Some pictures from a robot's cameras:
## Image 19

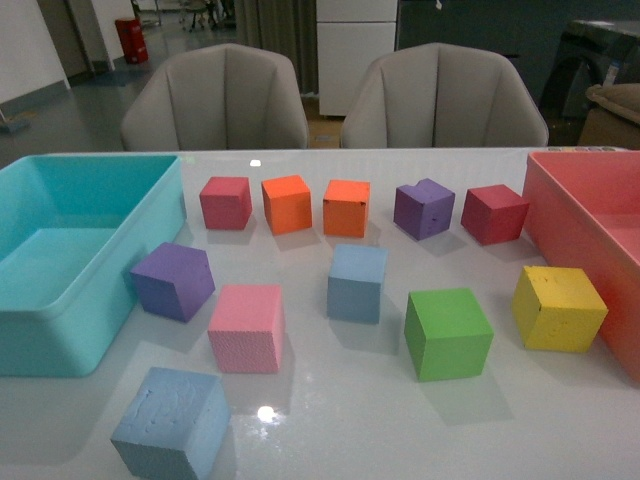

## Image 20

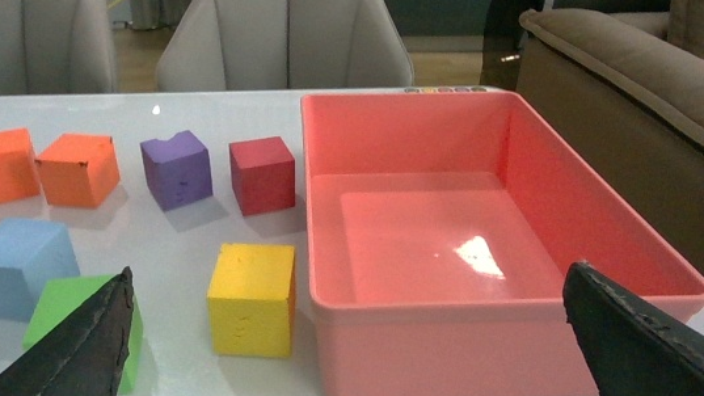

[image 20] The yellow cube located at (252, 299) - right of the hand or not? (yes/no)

No.

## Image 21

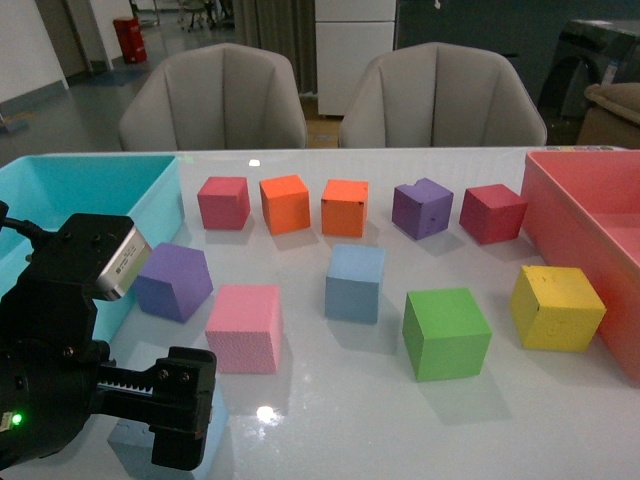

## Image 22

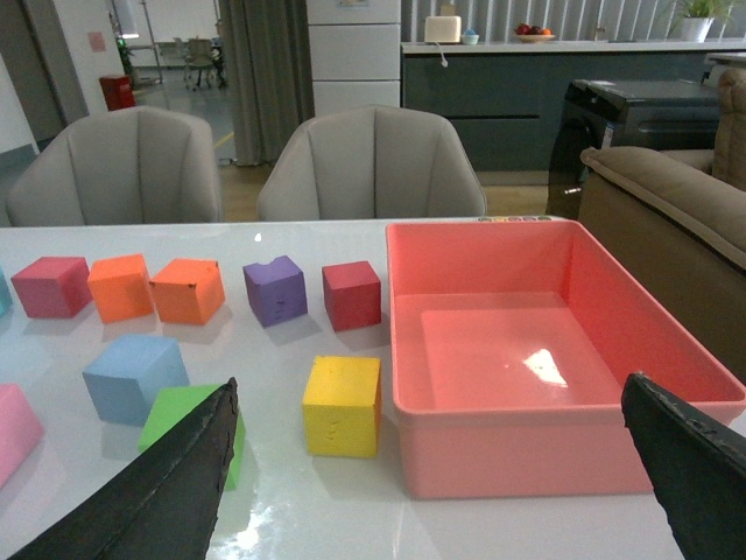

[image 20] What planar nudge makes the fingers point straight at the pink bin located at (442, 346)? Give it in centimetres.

Needs 9.0 cm to the right and 19.6 cm down to point at the pink bin located at (442, 346).

